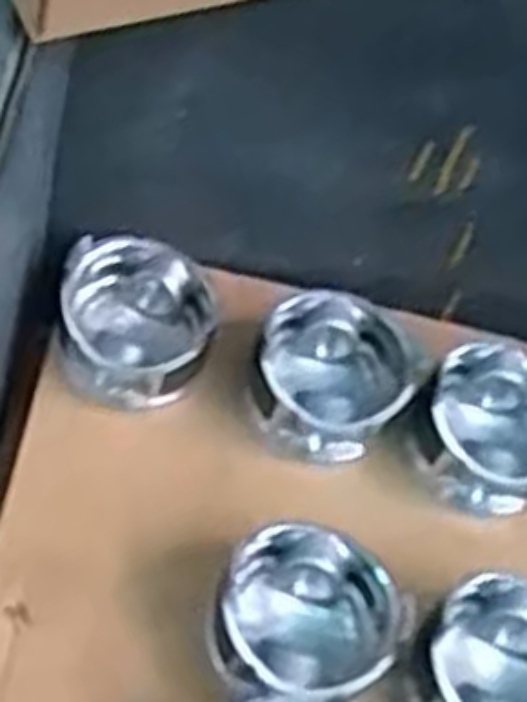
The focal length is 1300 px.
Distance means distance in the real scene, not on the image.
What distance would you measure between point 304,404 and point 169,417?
79mm

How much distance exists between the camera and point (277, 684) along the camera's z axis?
2.094 feet

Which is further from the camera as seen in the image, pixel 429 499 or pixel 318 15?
pixel 429 499

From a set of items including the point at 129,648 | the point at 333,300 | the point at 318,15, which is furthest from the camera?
the point at 333,300

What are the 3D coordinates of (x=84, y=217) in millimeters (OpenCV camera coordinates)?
(-105, -78, 755)

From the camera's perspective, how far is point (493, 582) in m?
0.688

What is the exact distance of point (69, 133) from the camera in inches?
27.38

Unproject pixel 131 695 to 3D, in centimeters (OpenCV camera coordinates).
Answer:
(-6.6, 16.8, 66.5)

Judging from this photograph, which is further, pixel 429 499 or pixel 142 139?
pixel 429 499

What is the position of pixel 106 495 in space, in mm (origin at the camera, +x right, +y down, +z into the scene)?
(-86, 78, 719)

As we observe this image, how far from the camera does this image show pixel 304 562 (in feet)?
2.238

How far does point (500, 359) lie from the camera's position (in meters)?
0.755

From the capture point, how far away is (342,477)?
75.9cm

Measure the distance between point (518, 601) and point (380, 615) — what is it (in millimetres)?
70

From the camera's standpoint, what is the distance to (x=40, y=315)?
852mm

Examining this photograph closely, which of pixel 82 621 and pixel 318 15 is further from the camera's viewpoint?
pixel 82 621

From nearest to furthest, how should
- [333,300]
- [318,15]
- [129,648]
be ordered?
1. [318,15]
2. [129,648]
3. [333,300]

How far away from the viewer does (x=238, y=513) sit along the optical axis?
2.360 ft

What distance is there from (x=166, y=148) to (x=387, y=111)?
124mm

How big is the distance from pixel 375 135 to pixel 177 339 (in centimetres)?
16.6

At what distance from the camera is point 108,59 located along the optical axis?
0.637m

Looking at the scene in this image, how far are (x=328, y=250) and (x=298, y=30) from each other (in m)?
0.195

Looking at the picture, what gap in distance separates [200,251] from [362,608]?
0.766 ft
